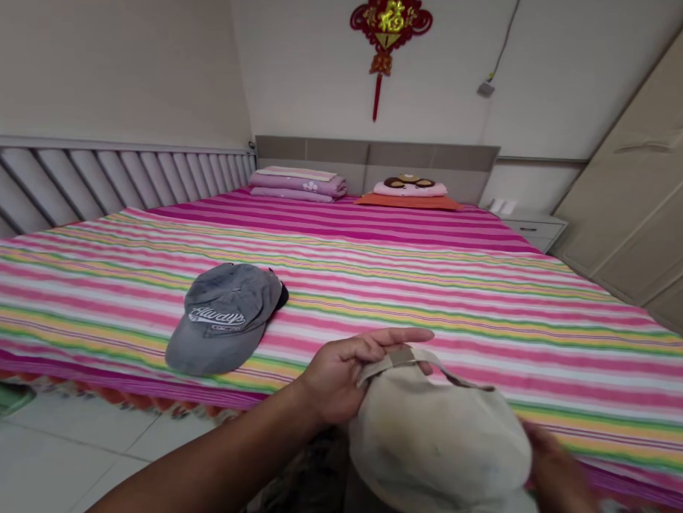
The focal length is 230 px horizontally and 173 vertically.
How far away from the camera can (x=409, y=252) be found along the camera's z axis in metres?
0.911

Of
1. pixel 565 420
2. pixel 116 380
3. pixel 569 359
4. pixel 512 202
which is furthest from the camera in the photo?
pixel 512 202

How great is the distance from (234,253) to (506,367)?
86.1cm

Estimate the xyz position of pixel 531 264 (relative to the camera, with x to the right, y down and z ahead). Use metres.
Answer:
(0.703, 0.040, 0.840)

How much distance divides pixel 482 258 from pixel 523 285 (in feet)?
0.710

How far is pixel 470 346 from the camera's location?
0.472 metres

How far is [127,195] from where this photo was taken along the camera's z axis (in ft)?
4.058

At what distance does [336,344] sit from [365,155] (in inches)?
85.25

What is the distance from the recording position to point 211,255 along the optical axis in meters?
0.818

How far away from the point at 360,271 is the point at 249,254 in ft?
1.334

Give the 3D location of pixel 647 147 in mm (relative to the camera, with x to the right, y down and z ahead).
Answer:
(1816, -856, 1351)

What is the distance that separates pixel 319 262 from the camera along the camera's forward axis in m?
0.779

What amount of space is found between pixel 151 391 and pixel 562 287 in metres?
1.214

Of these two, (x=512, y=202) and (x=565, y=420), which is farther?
(x=512, y=202)

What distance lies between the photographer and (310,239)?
965 millimetres

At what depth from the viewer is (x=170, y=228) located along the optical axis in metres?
1.040

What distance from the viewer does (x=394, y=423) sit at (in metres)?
0.171

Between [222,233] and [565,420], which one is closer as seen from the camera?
[565,420]

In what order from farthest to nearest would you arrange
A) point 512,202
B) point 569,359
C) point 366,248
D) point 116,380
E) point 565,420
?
point 512,202, point 366,248, point 116,380, point 569,359, point 565,420

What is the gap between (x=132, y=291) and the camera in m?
0.610

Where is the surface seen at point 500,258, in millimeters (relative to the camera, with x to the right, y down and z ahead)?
(615, 12, 878)

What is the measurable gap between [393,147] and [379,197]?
672 mm

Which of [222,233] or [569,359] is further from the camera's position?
[222,233]
